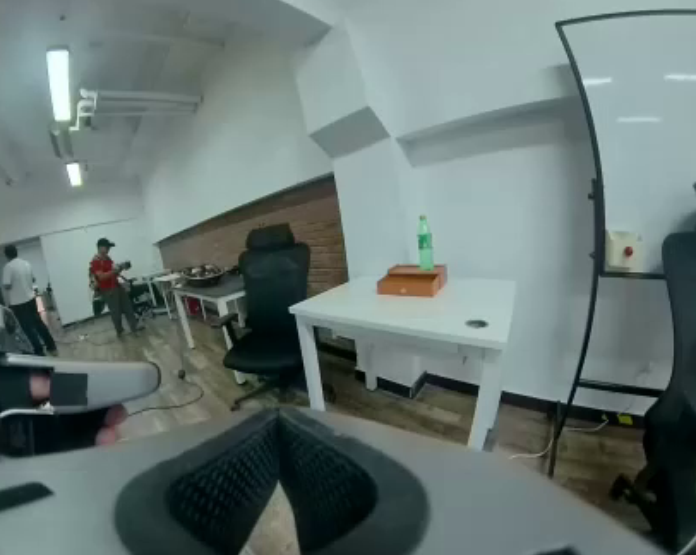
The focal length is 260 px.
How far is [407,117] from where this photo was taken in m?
1.197

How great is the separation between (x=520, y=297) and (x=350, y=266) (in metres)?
0.941

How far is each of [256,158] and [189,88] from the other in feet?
5.068

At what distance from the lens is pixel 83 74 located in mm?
1327

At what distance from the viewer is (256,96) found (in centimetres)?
177.2

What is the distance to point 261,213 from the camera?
2.309 meters

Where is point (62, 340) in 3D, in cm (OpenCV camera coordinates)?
(-477.0, 109.4, 265.2)

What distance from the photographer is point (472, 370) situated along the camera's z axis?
1.481m

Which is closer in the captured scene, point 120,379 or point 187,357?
point 120,379

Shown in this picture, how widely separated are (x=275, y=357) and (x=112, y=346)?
3.009 meters

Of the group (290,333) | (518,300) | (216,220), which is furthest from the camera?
(216,220)

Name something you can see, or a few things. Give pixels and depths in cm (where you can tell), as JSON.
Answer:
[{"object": "orange box", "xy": [412, 281]}, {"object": "green bottle", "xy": [424, 240], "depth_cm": 114.7}]

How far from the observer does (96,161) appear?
9.570 ft

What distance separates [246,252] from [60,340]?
4.448m

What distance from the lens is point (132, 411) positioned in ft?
4.381

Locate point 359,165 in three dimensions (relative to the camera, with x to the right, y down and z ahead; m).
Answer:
(0.078, -0.619, 1.399)

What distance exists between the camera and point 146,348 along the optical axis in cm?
241.4

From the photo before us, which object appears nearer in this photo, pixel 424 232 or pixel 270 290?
pixel 424 232
